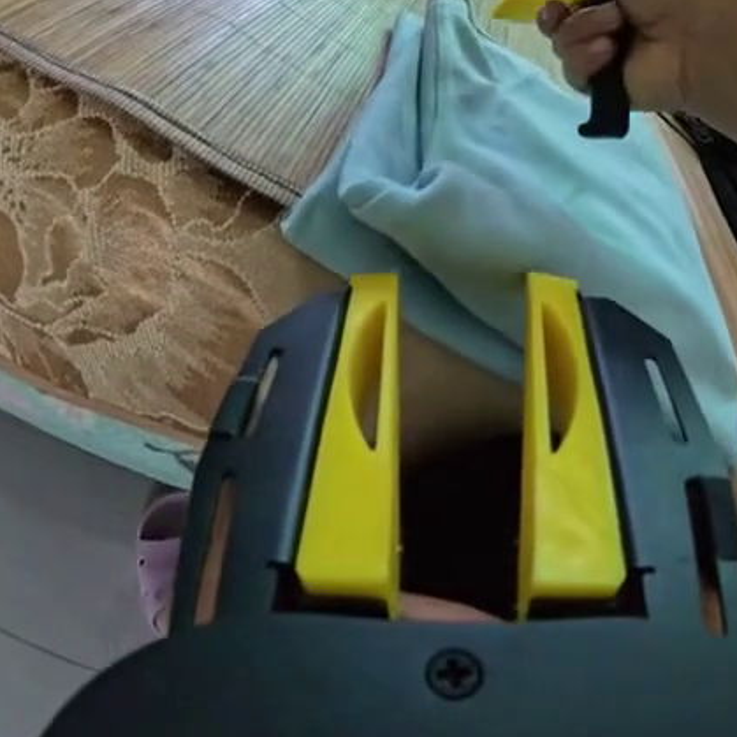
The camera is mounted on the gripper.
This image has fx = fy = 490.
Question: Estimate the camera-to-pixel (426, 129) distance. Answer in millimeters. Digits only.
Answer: 396

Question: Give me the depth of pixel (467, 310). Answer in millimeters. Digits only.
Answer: 368

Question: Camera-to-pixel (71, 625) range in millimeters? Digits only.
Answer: 862

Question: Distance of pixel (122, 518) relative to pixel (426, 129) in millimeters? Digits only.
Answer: 1006

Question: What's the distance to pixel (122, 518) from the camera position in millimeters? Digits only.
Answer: 1008

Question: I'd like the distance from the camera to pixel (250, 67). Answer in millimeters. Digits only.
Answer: 402

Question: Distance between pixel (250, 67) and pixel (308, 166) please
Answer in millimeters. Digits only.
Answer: 131

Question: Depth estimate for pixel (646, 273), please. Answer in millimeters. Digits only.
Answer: 398

